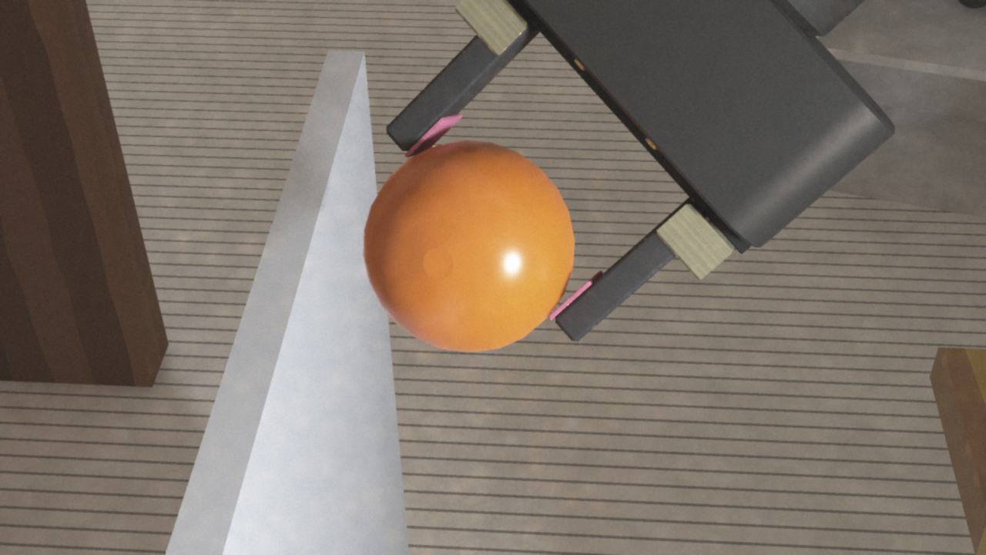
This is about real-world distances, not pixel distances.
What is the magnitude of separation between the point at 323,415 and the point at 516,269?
23.9 centimetres

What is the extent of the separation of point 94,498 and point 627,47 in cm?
126.5

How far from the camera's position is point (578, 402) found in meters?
1.624

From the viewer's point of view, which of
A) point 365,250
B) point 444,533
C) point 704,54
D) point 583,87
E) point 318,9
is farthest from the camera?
point 318,9

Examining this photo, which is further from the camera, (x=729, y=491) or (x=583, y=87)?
(x=583, y=87)

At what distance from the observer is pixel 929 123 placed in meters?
2.053

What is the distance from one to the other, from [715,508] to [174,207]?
0.929 m

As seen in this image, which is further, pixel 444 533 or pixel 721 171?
pixel 444 533

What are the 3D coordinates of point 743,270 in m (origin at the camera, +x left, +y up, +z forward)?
(-0.349, 0.010, 1.812)

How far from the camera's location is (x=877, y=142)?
0.398m

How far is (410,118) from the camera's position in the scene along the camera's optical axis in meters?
0.442

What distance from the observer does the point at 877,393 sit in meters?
1.629

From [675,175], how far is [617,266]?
35mm

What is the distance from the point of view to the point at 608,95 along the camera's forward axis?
42.7cm

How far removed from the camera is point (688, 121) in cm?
40.4

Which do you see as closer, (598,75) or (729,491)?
(598,75)

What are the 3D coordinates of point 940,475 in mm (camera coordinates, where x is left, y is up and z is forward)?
(-525, -231, 1527)

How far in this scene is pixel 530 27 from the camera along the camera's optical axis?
0.428m

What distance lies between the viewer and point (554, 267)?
42.9 cm

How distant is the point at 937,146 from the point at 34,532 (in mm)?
1403

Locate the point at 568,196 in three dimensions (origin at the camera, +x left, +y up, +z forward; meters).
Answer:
(-0.112, 0.121, 1.947)

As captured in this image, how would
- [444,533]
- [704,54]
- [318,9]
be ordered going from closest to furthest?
[704,54]
[444,533]
[318,9]

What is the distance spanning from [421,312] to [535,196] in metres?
0.053
